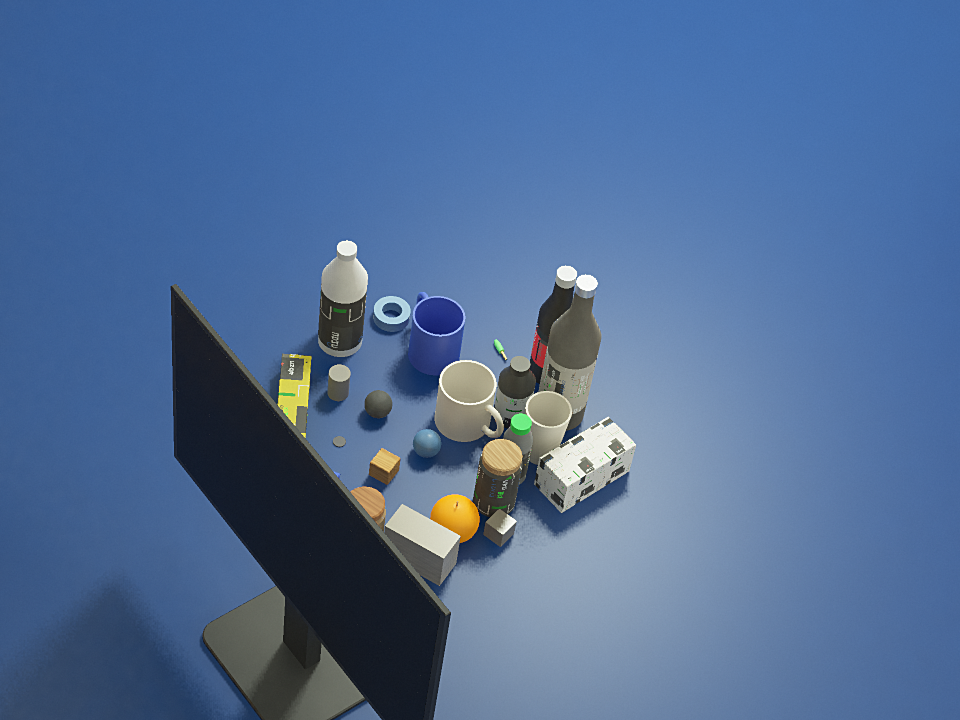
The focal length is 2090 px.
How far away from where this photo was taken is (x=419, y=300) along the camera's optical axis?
10.716 feet

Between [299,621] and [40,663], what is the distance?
365 mm

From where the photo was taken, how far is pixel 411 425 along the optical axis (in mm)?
3181

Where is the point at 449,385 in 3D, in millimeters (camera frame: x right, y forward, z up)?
(-46, 3185, -39)

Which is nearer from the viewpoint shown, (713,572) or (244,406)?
(244,406)

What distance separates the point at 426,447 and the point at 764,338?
0.615 m

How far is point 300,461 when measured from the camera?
2.534 m

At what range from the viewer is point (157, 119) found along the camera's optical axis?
3.539 metres

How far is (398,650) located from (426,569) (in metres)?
0.459

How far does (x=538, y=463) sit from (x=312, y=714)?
1.705 feet

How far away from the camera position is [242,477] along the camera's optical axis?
2727 mm

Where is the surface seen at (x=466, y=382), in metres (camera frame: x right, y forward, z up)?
(-0.021, 3.191, -0.034)

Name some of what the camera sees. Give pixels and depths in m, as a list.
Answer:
- cube (499,527): 3.039 m
- monitor (300,552): 2.670 m

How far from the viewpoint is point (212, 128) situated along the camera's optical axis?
3.538m

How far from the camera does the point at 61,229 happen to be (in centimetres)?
336.1

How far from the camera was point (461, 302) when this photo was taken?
3.348 meters

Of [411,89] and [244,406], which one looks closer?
[244,406]
